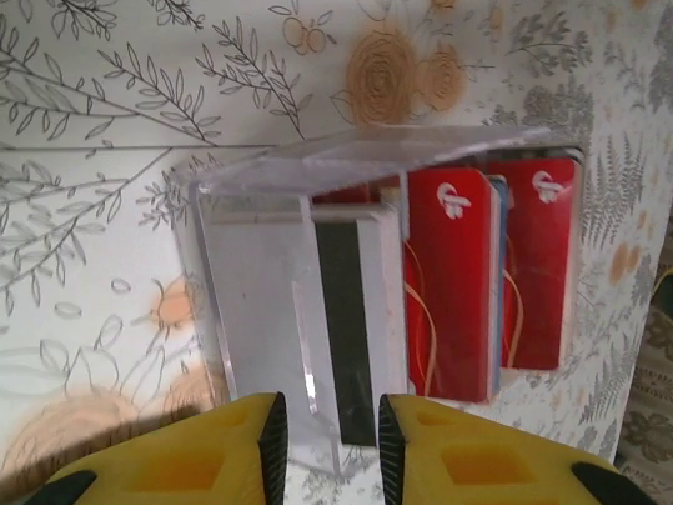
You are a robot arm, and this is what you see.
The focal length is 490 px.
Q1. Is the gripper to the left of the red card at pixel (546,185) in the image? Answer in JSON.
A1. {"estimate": true}

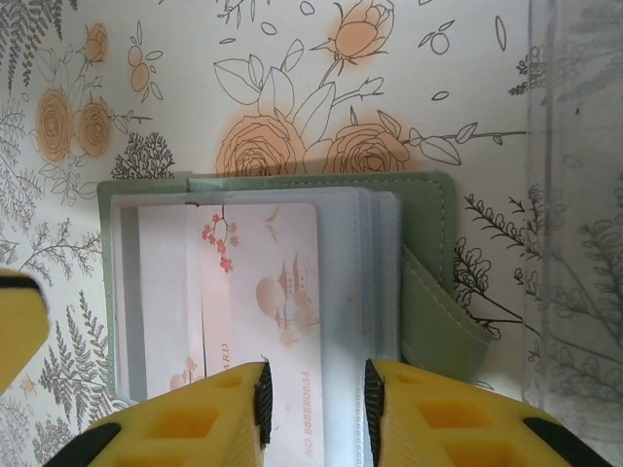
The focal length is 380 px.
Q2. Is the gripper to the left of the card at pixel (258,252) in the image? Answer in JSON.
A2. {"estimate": false}

